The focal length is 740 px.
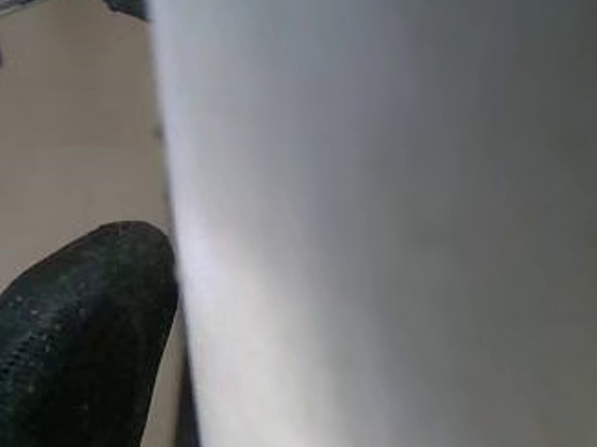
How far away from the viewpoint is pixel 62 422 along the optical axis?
72 millimetres

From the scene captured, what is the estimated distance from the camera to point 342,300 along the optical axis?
55 mm

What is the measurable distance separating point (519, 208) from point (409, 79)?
0.037 feet

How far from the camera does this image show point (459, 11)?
43mm

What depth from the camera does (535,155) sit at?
0.149 feet

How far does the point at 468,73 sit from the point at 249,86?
1.5cm

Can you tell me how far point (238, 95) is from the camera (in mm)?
50

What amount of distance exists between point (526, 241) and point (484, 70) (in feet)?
0.04

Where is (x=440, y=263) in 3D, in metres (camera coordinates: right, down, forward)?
(0.010, 0.003, 0.051)

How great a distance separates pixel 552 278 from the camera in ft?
0.16

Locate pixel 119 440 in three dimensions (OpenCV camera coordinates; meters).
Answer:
(-0.018, 0.022, 0.078)

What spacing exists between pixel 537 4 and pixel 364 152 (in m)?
0.01

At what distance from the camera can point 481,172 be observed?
4.7 centimetres

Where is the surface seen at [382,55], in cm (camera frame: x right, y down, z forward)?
(0.5, -1.1, 4.6)

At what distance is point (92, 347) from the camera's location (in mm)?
77

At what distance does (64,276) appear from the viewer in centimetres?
8.1
